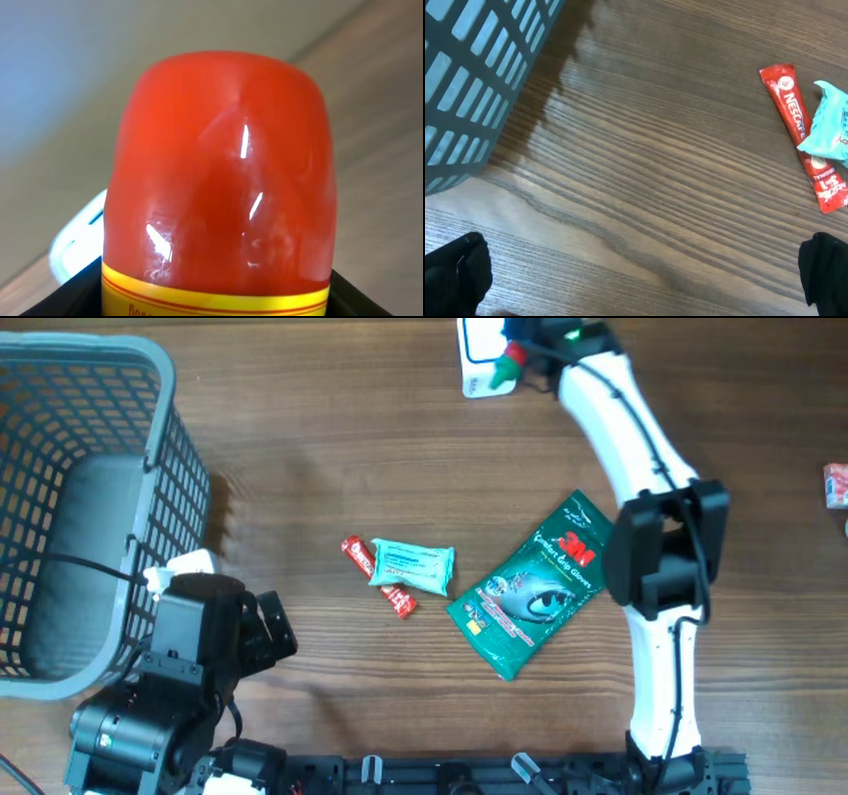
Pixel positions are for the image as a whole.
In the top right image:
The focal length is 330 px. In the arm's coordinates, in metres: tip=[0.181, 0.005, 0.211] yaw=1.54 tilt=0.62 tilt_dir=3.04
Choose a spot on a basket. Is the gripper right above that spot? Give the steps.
Basket: pixel (446, 41)
Spot straight below the gripper: (637, 205)
Gap right in the image ≈ -0.102 m
Gap up in the image ≈ 0.090 m
Image right, in the arm's axes = (cos(yaw), sin(yaw)) = (cos(1.54), sin(1.54)) = (0.031, 1.000)
Image up, in the arm's axes = (-sin(yaw), cos(yaw)) = (-1.000, 0.031)
Move = gap right × image right + gap up × image up = -0.102 × (0.031, 1.000) + 0.090 × (-1.000, 0.031) = (-0.093, -0.099) m
Target = tip + move = (0.181, 0.005) + (-0.093, -0.099) = (0.088, -0.094) m
Length of the move = √((-0.093)² + (-0.099)²) = 0.136 m
Lined up (within 0.02 m)? 0.136 ≥ 0.02, so no
